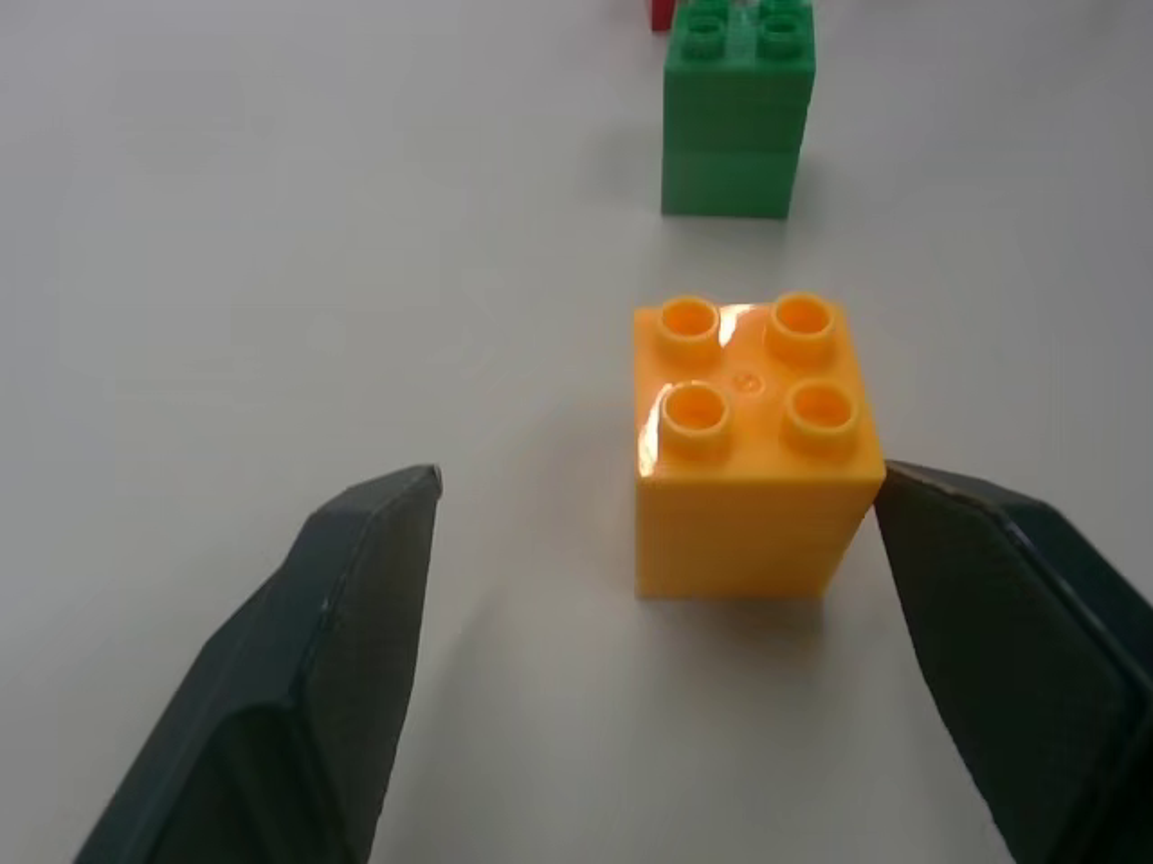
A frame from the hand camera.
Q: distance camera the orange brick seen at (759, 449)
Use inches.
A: 3.5 in.
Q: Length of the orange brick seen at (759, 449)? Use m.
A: 0.045 m.
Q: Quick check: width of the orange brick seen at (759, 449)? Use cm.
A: 2.9 cm.
